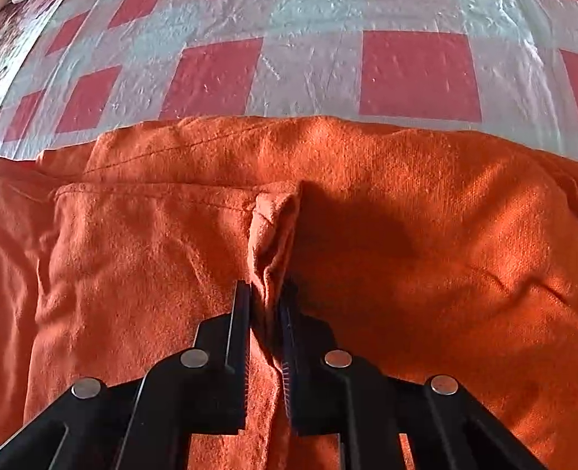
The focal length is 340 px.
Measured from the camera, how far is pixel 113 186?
157 millimetres

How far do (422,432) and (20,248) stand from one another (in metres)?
0.236

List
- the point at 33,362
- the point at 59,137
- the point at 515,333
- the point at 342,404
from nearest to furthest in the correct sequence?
the point at 342,404
the point at 515,333
the point at 33,362
the point at 59,137

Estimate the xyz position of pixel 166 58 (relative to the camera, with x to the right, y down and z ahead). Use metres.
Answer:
(-0.080, -0.117, 0.196)

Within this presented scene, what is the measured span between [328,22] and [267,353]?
170mm

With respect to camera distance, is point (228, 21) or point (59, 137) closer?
point (228, 21)

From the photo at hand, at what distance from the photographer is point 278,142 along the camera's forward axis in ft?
0.426

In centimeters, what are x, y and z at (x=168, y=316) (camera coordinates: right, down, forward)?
(-5.0, 3.5, 13.7)

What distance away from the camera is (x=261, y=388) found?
11.7cm

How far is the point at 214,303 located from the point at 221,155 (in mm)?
62

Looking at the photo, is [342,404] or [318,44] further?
[318,44]

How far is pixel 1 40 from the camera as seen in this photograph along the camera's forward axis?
751 millimetres

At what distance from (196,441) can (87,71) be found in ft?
0.917

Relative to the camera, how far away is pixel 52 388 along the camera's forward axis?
0.494ft

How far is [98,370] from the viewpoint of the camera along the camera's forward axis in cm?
14.5

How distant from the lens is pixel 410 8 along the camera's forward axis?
15.3 cm

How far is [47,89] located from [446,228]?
13.41 inches

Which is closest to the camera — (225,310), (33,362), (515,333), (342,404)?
(342,404)

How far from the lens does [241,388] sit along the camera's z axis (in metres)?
0.071

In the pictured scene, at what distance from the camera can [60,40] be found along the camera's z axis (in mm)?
271

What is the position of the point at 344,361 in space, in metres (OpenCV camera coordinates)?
(0.014, 0.030, 0.077)

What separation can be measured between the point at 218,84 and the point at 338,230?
114 mm

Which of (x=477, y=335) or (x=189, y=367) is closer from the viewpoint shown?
(x=189, y=367)
